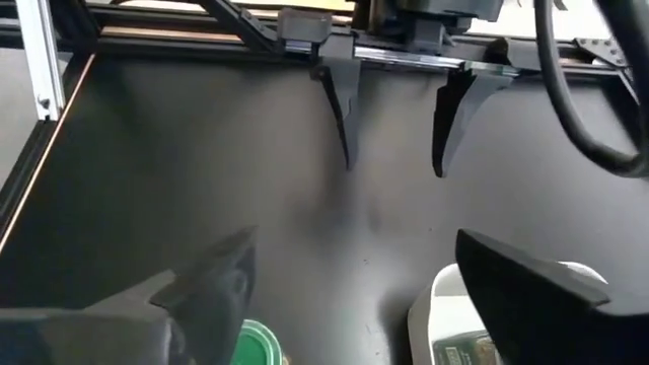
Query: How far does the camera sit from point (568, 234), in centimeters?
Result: Around 36.0 centimeters
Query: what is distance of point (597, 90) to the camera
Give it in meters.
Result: Around 0.490 meters
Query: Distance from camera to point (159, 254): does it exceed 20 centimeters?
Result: Yes
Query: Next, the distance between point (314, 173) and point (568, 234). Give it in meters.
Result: Around 0.289 meters
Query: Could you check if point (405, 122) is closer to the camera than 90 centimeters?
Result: Yes
